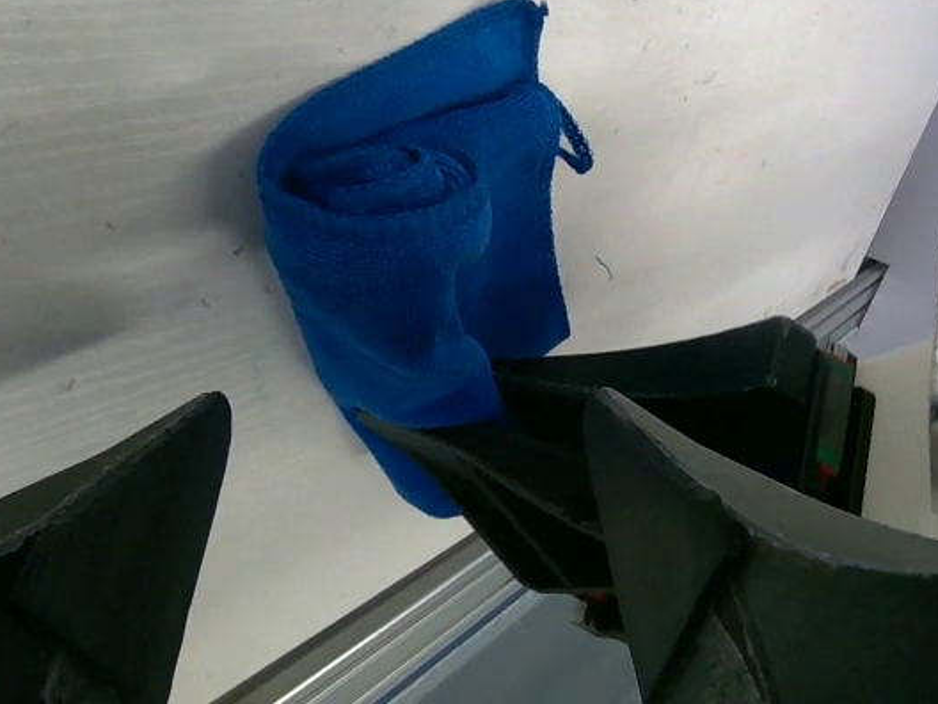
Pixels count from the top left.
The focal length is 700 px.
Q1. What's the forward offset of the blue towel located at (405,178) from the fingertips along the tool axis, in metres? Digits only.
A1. 0.044

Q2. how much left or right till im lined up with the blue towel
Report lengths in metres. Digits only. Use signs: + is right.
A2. -0.001

